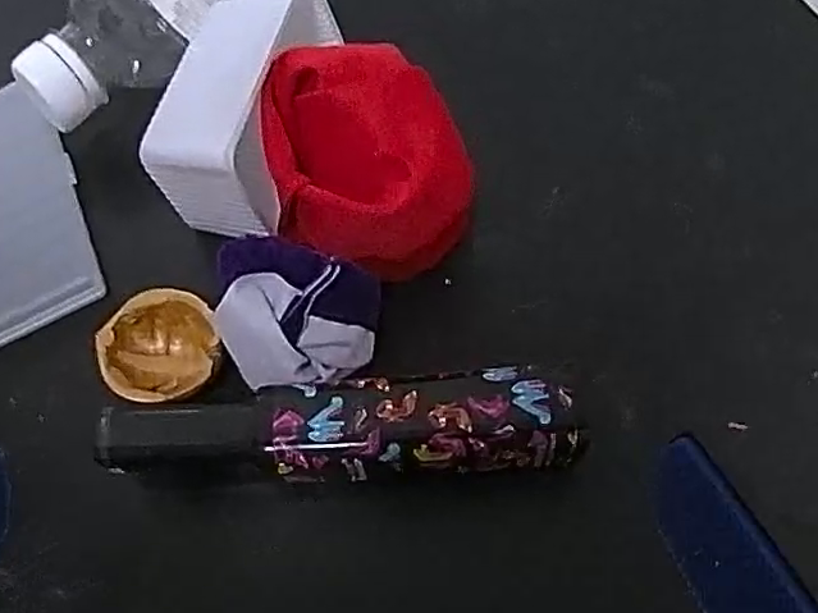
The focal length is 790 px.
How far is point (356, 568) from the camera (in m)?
0.186
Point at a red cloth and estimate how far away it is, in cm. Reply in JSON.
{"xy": [365, 156], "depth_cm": 20.1}
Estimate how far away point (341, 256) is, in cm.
20.8
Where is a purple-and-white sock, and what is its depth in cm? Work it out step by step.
Position in the image: (301, 318)
Opposite edges: (215, 314), (379, 314)
Apparent size = 379 - 215 = 164 px
True size ≈ 4.2 cm
Depth = focal length · true size / apparent size = 790 · 4.2 / 164 = 20.2 cm
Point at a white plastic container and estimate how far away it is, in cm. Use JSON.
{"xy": [219, 106], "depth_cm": 21.3}
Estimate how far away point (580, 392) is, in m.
0.201
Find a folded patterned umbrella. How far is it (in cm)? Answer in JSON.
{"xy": [351, 428], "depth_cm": 18.3}
